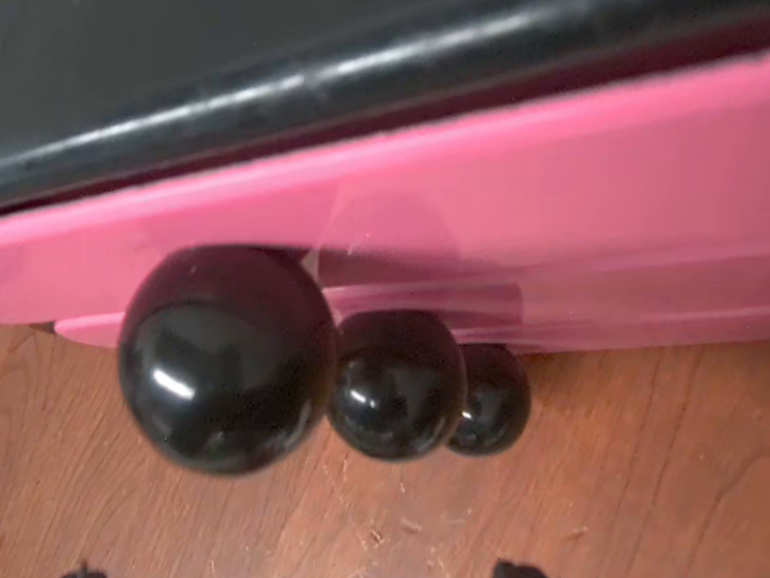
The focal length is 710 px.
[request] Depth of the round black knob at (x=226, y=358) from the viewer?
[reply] 8 centimeters
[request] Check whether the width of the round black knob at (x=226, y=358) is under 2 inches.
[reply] Yes
